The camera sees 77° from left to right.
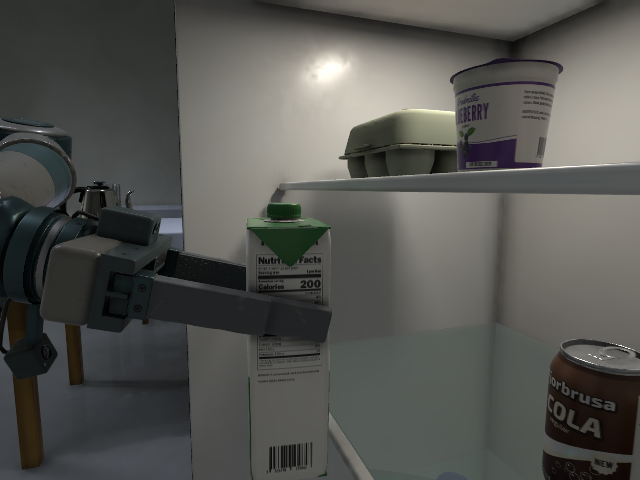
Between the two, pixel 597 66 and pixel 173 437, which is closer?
pixel 597 66

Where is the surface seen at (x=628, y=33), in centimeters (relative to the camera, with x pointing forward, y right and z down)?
(48.2, 37.2, -24.9)

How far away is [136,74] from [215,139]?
331.6 centimetres

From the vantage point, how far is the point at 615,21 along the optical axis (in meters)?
0.496

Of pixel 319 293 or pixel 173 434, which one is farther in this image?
pixel 173 434

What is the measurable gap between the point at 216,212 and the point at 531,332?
1.699 feet

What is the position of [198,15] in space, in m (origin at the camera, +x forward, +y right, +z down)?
(0.493, -0.150, -0.277)

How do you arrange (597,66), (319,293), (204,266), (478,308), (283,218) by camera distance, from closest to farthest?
(319,293), (283,218), (204,266), (597,66), (478,308)

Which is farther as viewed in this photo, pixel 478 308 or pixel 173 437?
pixel 173 437

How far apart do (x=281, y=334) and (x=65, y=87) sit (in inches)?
145.30

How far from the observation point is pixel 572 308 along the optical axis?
1.854 feet

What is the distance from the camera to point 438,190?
8.27 inches

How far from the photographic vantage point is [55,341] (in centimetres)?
233.9

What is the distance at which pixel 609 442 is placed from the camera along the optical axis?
265 millimetres

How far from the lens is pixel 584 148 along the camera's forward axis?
0.540m

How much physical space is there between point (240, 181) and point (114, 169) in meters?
3.240

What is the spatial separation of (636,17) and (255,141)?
0.483 m

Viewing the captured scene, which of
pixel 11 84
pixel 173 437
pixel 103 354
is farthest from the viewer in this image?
pixel 11 84

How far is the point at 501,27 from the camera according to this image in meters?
0.590

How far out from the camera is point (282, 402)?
11.37 inches

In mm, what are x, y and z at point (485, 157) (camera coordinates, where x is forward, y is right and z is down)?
(254, 105, -53)

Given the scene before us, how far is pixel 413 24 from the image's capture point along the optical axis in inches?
22.87

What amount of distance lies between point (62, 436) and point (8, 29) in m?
3.069
